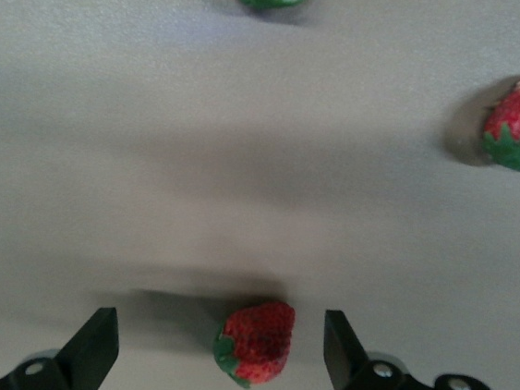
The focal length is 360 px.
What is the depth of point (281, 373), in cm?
17.7
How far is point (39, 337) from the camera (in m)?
0.168
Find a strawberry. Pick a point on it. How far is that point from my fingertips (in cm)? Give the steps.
Where the fingertips would meet: at (224, 318), depth ≈ 16.4 cm
Strawberry: at (252, 343), depth ≈ 14.7 cm
Ahead = object depth - fingertip depth = 14.7 - 16.4 = -1.7 cm
Right of the fingertips ≈ 1.3 cm
Down from the fingertips ≈ 0.4 cm
Total distance = √(ahead² + right² + down²) = √((-1.7)² + 1.3² + 0.4²) = 2.2 cm
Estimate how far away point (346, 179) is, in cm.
14.9
